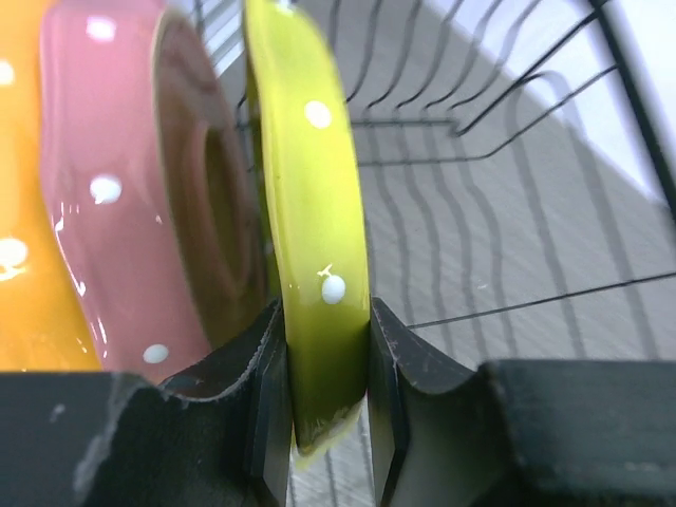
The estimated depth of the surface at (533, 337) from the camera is 37.0 cm.
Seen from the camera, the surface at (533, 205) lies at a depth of 40.5 cm.
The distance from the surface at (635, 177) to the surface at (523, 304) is 22.4 cm.
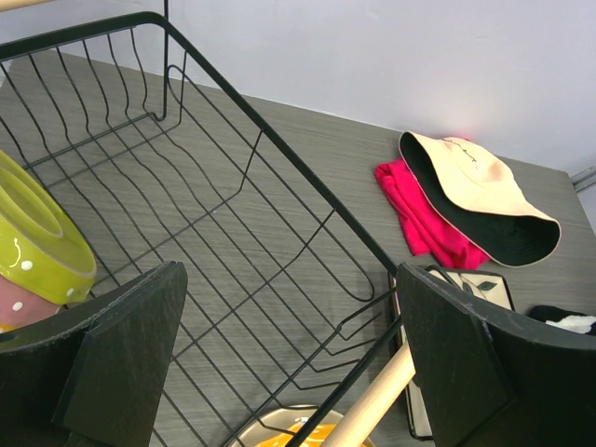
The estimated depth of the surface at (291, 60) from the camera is 54.7 cm.
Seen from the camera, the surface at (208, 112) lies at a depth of 56.0 cm.
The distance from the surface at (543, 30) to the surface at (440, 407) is 61.7 cm.
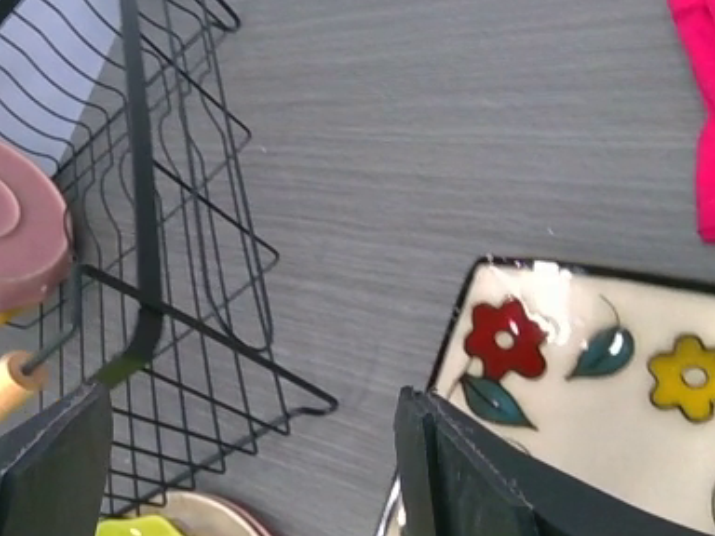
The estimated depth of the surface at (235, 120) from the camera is 59.4 cm.
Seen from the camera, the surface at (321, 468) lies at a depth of 43.0 cm.
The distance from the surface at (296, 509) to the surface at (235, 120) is 31.9 cm.
